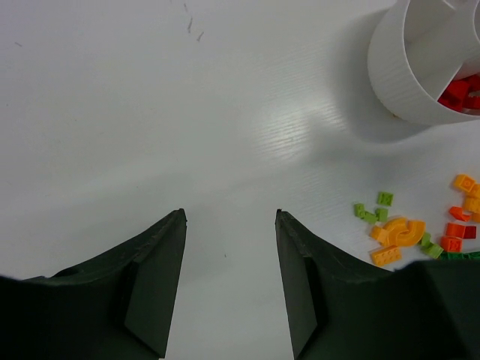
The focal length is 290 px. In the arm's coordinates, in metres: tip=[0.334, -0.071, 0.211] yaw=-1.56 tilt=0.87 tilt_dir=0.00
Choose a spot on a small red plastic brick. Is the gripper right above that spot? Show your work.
Small red plastic brick: at (455, 230)
Going straight down, the gripper lands at: (234, 195)
Gap right in the image ≈ 0.273 m
Gap up in the image ≈ -0.047 m
Image right, in the arm's axes = (cos(yaw), sin(yaw)) = (cos(-1.56), sin(-1.56)) = (0.011, -1.000)
Image up, in the arm's axes = (-sin(yaw), cos(yaw)) = (1.000, 0.011)
Move = gap right · image right + gap up · image up = 0.273 · (0.011, -1.000) + (-0.047) · (1.000, 0.011) = (-0.044, -0.274) m
Goal = tip + move = (0.334, -0.071) + (-0.044, -0.274) = (0.290, -0.345) m
Length of the move = √((-0.044)² + (-0.274)²) = 0.278 m
Lined up (within 0.02 m)? 0.278 ≥ 0.02, so no
